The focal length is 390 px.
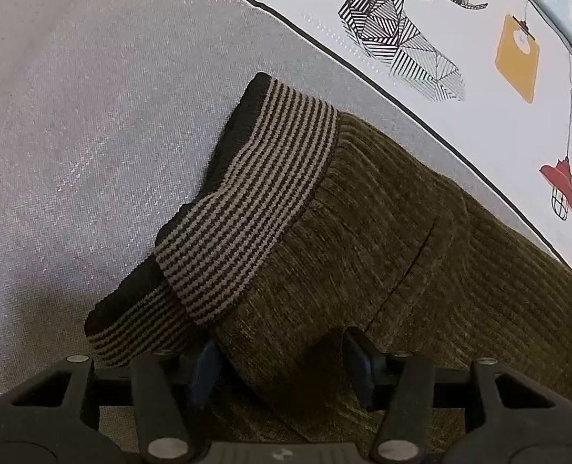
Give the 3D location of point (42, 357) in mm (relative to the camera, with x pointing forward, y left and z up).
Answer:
(171, 130, -66)

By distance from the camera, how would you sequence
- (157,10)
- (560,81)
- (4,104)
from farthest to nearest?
1. (560,81)
2. (157,10)
3. (4,104)

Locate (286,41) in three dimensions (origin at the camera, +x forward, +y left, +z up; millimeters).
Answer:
(244, 0, 130)

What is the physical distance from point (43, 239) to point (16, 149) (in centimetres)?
5.6

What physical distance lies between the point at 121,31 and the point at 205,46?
56 mm

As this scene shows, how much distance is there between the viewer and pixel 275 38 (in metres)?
0.24

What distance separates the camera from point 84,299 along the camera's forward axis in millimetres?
183

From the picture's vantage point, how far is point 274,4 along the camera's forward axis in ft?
0.81

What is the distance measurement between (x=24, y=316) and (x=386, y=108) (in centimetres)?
26.5

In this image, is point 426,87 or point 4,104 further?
point 426,87

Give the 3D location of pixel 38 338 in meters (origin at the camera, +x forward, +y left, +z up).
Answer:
(0.172, 0.132, -0.056)

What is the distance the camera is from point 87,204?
0.625ft

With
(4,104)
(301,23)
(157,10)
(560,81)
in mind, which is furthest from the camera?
(560,81)

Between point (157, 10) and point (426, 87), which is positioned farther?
point (426, 87)

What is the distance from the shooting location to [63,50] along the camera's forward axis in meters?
0.20

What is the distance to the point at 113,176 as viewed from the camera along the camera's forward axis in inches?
7.77

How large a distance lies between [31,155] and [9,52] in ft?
0.26

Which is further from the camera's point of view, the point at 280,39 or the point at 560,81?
the point at 560,81

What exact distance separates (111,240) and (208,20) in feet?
0.51

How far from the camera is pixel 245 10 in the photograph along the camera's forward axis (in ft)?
0.78

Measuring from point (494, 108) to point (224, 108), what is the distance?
243mm

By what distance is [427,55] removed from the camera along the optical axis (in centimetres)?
28.7

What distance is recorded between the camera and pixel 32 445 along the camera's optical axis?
0.170ft
